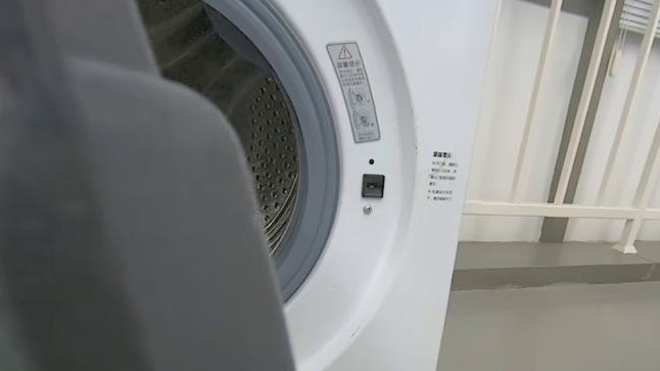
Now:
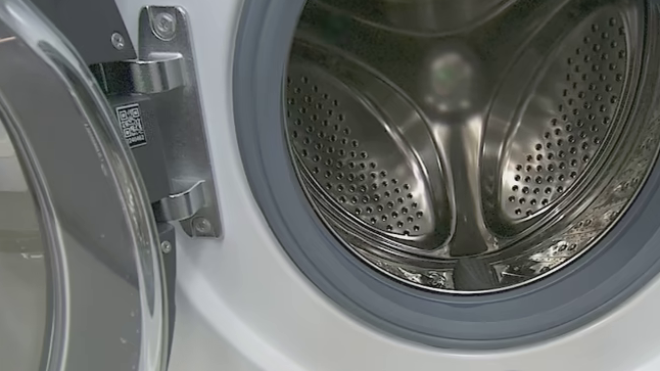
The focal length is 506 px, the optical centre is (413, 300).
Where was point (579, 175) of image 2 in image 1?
[278, 207]
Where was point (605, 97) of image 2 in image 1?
[289, 141]
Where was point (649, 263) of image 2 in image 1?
[296, 269]
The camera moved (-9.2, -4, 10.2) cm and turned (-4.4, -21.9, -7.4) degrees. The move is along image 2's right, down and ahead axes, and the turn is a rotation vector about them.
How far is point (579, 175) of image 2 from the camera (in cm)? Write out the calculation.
In image 1: (278, 207)
Lens distortion: small
Corrected for the turn = (278, 207) rotated by (4.4, 21.9, 7.4) degrees = (489, 164)
Shift in x = 489 − 579 = -90 px
Pixels from centre = 489 − 413 = 76 px
Depth = (focal length × move right − pixels from centre × move ahead) ÷ shift = (506 × (-9.2) − 76 × 10.2) ÷ (-90) = (-4655.2 − 775.2) ÷ (-90) = -5430.4 ÷ (-90) = 60.3 cm
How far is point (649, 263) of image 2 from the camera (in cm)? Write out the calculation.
In image 1: (296, 269)
Lens distortion: small
Corrected for the turn = (296, 269) rotated by (4.4, 21.9, 7.4) degrees = (499, 228)
Shift in x = 499 − 649 = -150 px
Pixels from centre = 499 − 413 = 86 px
Depth = (focal length × move right − pixels from centre × move ahead) ÷ shift = (506 × (-9.2) − 86 × 10.2) ÷ (-150) = (-4655.2 − 877.2) ÷ (-150) = -5532.4 ÷ (-150) = 36.9 cm
